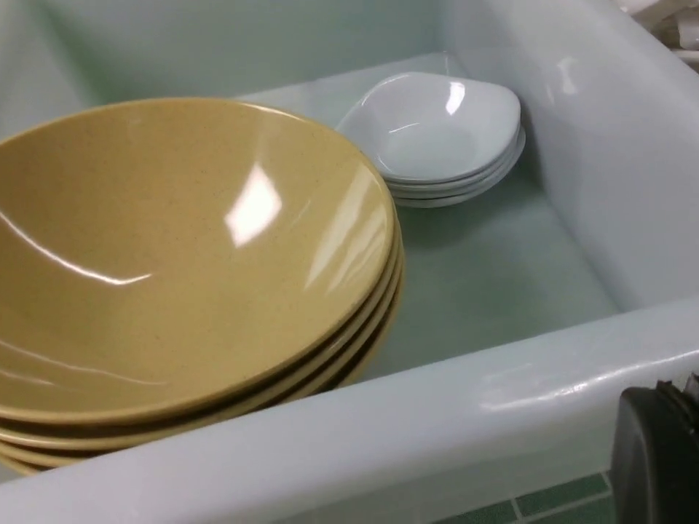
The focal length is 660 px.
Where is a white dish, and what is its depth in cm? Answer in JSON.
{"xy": [432, 122], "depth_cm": 51.1}
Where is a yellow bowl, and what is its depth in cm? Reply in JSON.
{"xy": [177, 220], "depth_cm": 38.4}
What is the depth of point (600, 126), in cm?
38.4
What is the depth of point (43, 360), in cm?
30.3
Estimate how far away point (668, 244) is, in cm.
34.3
